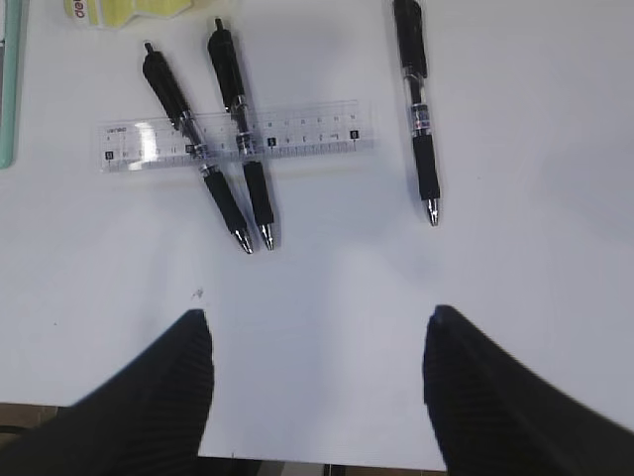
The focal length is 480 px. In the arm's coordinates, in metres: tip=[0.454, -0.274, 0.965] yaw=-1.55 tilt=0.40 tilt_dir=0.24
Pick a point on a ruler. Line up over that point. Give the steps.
Ruler: at (297, 131)
Spot straight below the gripper: (335, 248)
Offset right in the picture ≈ -0.023 m
Offset up in the picture ≈ 0.071 m
Picture right, in the arm's axes = (cos(yaw), sin(yaw)) = (cos(-1.55), sin(-1.55)) = (0.021, -1.000)
Picture up, in the arm's axes = (-sin(yaw), cos(yaw)) = (1.000, 0.021)
Move = offset right · picture right + offset up · picture up = -0.023 · (0.021, -1.000) + 0.071 · (1.000, 0.021) = (0.071, 0.024) m
New position = tip + move = (0.454, -0.274) + (0.071, 0.024) = (0.525, -0.250) m
Distance to move = √(0.071² + 0.024²) = 0.075 m
Lined up before the move (within 0.02 m)? 0.075 ≥ 0.02, so no
